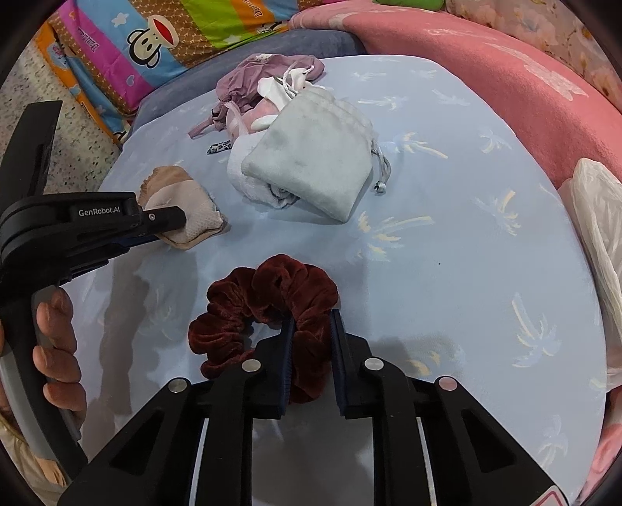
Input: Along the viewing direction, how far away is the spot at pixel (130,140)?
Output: 0.39 meters
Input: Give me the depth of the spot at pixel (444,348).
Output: 0.11 meters
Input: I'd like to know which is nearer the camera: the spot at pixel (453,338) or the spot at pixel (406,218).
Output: The spot at pixel (453,338)
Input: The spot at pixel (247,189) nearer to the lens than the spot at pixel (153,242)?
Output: Yes
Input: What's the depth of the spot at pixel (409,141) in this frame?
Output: 0.18 meters
